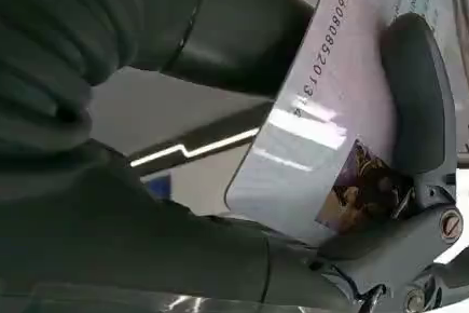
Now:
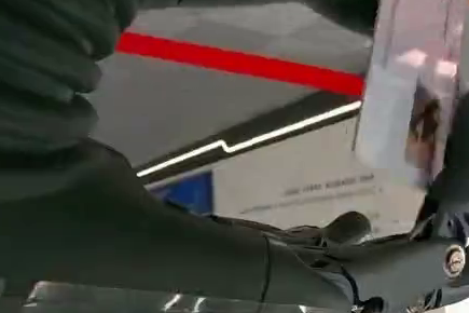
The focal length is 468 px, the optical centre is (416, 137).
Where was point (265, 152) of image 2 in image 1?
[223, 157]
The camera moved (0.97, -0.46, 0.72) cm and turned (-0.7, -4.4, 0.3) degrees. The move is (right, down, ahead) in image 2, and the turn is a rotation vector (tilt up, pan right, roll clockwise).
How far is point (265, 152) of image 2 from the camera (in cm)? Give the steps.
In image 1: (223, 157)
Lens distortion: small
Without the rotation = (223, 157) rotated by (0.7, 4.4, -0.3) degrees = (264, 152)
Disparity in x = 264 − 265 = -1 px, too small to triangulate
Depth by eye ≈ 481.3 cm
